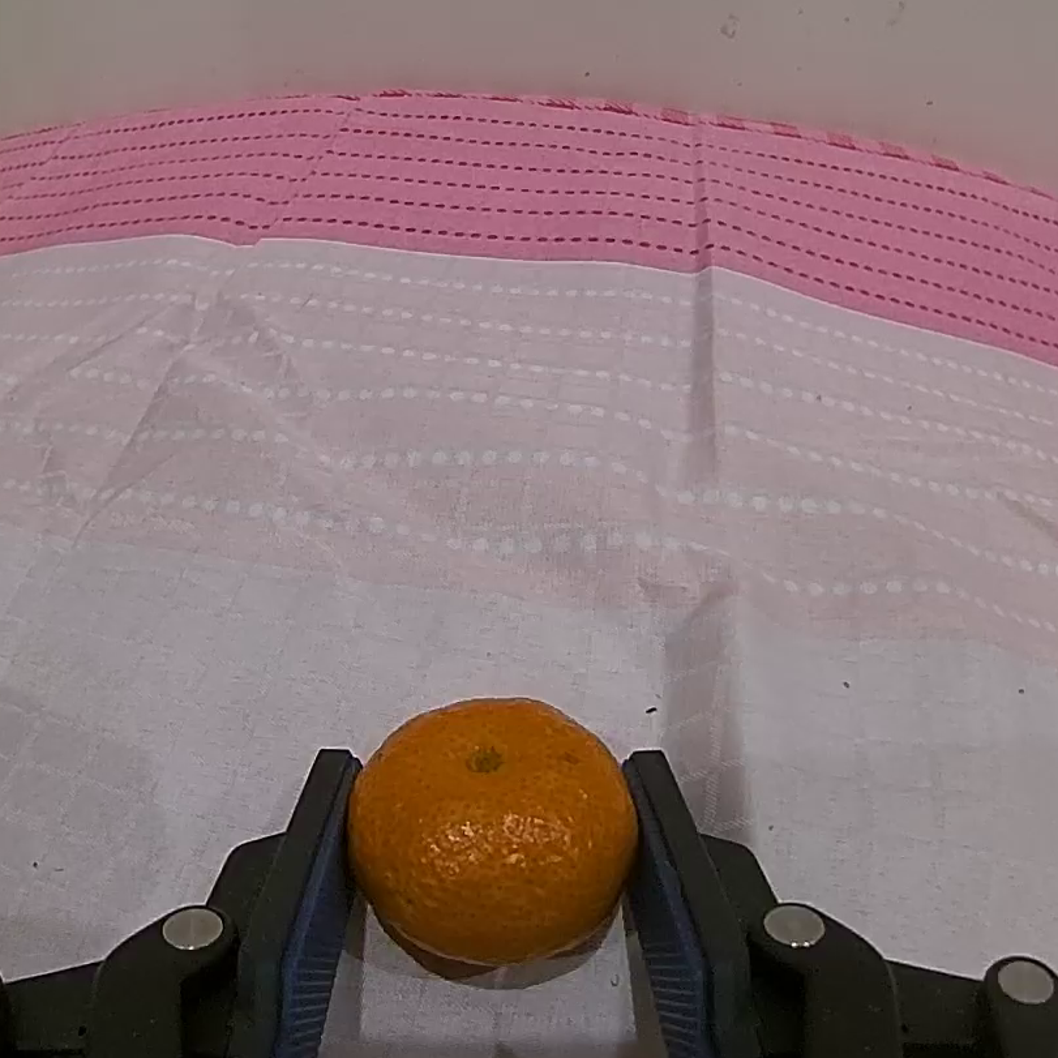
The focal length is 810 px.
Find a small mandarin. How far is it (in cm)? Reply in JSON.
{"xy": [488, 819], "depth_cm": 9.0}
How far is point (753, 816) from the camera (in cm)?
11.4
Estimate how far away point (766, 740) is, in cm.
12.3
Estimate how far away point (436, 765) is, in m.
0.097
